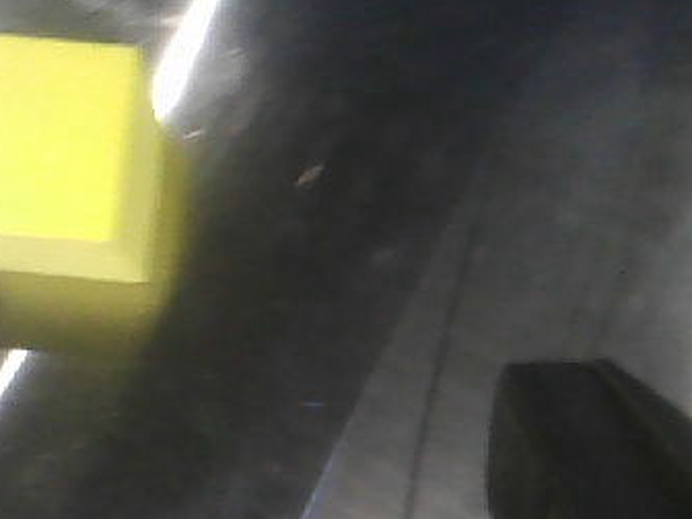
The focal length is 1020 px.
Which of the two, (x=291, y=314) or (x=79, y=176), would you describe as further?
(x=291, y=314)

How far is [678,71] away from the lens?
352 millimetres

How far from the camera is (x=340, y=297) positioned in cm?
32.4

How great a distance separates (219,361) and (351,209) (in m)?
0.065

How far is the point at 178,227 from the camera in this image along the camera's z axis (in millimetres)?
326

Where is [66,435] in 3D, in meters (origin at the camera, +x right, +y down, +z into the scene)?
(-0.084, 0.054, 0.309)

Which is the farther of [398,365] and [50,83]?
[398,365]

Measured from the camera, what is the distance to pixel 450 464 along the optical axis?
1.036ft

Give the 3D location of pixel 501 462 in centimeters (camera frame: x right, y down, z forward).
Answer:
(1.7, 2.2, 11.6)

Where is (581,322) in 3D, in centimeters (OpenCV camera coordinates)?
(7.2, 1.9, 32.8)

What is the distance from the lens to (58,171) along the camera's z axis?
10.41 inches

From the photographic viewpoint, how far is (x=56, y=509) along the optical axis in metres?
0.305

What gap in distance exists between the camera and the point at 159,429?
311 mm

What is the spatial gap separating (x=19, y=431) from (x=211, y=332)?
65 millimetres

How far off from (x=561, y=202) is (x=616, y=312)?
3.8 centimetres

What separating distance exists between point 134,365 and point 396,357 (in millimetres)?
81

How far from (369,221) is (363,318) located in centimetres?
3.2

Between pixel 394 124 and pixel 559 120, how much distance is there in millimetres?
54

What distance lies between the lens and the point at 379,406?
1.040ft

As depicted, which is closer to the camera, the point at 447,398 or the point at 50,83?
the point at 50,83

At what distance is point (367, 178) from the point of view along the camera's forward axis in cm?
33.4
